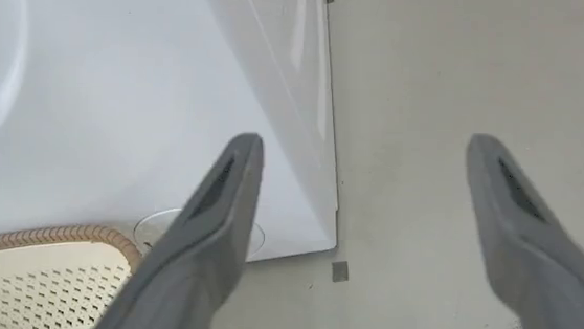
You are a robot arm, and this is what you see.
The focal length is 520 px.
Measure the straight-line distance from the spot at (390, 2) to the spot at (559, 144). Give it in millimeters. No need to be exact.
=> Approx. 339 mm
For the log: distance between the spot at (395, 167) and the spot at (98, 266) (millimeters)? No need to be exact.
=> Approx. 315 mm
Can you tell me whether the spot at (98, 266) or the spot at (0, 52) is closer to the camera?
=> The spot at (0, 52)
